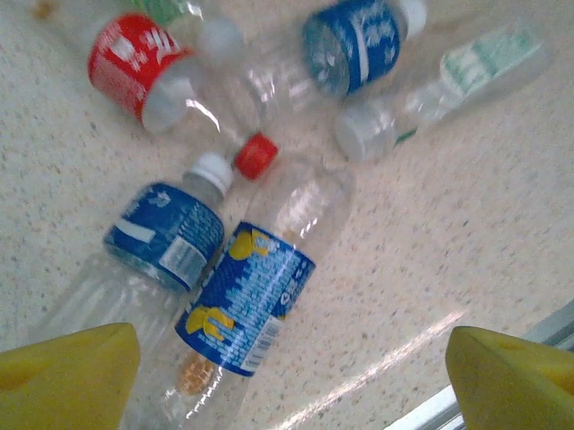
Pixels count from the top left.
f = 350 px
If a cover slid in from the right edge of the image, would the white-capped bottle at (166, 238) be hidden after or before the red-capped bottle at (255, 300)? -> after
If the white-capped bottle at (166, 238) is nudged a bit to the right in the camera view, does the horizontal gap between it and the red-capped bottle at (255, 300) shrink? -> yes
